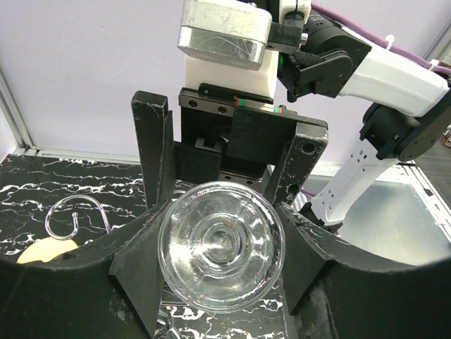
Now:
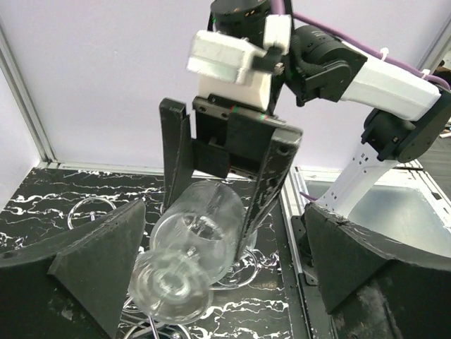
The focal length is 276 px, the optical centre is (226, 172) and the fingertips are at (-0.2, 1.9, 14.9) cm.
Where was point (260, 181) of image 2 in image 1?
[277, 189]
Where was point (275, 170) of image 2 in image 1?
[296, 174]
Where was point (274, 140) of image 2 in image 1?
[298, 136]
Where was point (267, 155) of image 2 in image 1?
[287, 157]
